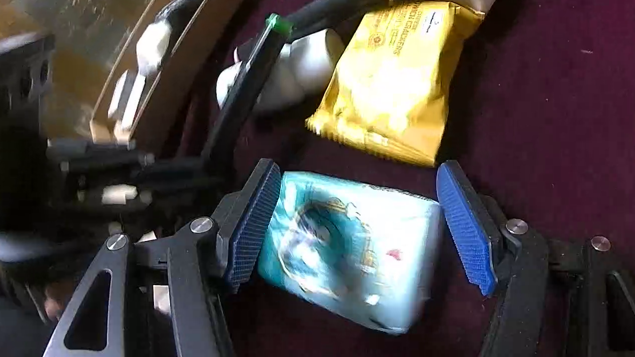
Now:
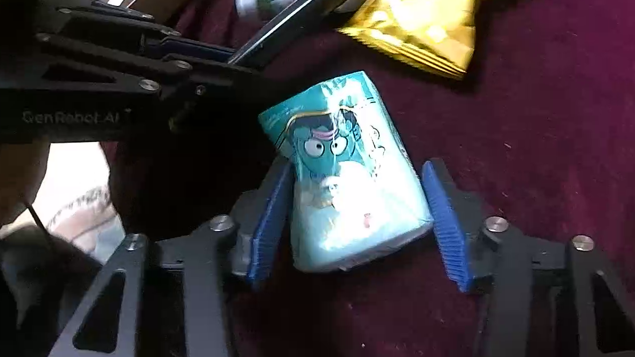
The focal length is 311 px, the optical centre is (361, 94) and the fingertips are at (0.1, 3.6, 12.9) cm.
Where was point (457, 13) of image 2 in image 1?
[422, 84]
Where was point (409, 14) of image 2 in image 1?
[368, 99]
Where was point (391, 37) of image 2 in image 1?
[354, 129]
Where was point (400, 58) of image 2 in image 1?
[369, 152]
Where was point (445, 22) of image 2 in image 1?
[408, 103]
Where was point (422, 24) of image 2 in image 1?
[381, 112]
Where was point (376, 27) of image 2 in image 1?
[341, 115]
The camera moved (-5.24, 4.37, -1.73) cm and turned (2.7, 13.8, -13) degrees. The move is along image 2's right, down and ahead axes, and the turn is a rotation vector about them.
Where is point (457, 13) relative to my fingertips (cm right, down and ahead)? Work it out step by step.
In image 1: (422, 84)
Lens distortion: small
Corrected for the turn = (422, 84) rotated by (-2.7, -13.8, 13) degrees = (346, 104)
Disparity in x = 346 - 457 = -111 px
Pixels from centre = 346 - 361 = -15 px
Depth = (focal length * move right - pixels from centre * move ahead) / disparity = (311 * (-5.24) - (-15) * (-1.73)) / (-111) = (-1629.64 - 25.95) / (-111) = -1655.59 / (-111) = 14.9 cm
Right of the camera: about 4.9 cm
Down from the camera: about -4.2 cm
Offset = (right, down, depth) - fingertips = (4.9, -4.2, 14.9) - (0.1, 3.6, 12.9) = (4.8, -7.8, 2.0) cm
Between the fingers? no
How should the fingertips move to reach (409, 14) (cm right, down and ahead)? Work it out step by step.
In image 1: (368, 99)
Lens distortion: small
Corrected for the turn = (368, 99) rotated by (-2.7, -13.8, 13) degrees = (290, 107)
Disparity in x = 290 - 409 = -119 px
Pixels from centre = 290 - 361 = -71 px
Depth = (focal length * move right - pixels from centre * move ahead) / disparity = (311 * (-5.24) - (-71) * (-1.73)) / (-119) = (-1629.64 - 122.83) / (-119) = -1752.47 / (-119) = 14.7 cm
Right of the camera = (x - centre x) * depth / focal length = (409 - 361) * 14.7 / 311 = 2.3 cm
Down from the camera = (y - centre y) * depth / focal length = (14 - 94) * 14.7 / 311 = -3.8 cm
Offset = (right, down, depth) - fingertips = (2.3, -3.8, 14.7) - (0.1, 3.6, 12.9) = (2.2, -7.4, 1.8) cm
Between the fingers? no
